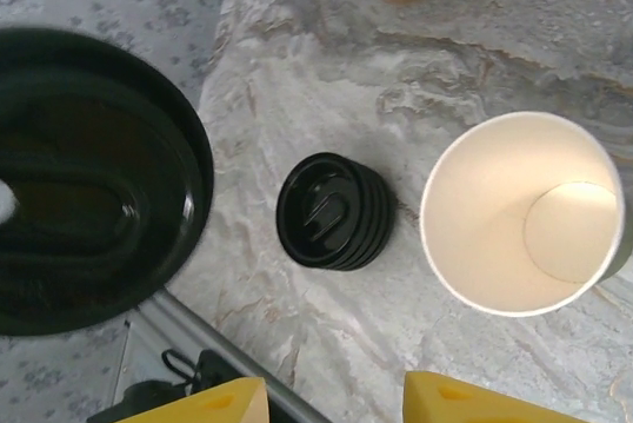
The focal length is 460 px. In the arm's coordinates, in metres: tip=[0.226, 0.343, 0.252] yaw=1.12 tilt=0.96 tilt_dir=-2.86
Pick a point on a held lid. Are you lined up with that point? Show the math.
Held lid: at (64, 182)
Going straight down, the gripper lands at: (620, 343)
Gap right in the picture: about -0.059 m
Gap up in the picture: about 0.051 m
Picture right, in the arm's axes = (cos(yaw), sin(yaw)) = (cos(1.12), sin(1.12)) = (0.436, 0.900)
Picture up, in the arm's axes = (-sin(yaw), cos(yaw)) = (-0.900, 0.436)
Move = gap right * picture right + gap up * picture up = -0.059 * (0.436, 0.900) + 0.051 * (-0.900, 0.436) = (-0.072, -0.031) m
New position = tip + move = (0.226, 0.343) + (-0.072, -0.031) = (0.154, 0.312) m
Length of the move = sqrt((-0.072)^2 + (-0.031)^2) = 0.078 m
Lined up (within 0.02 m)? 0.078 >= 0.02, so no
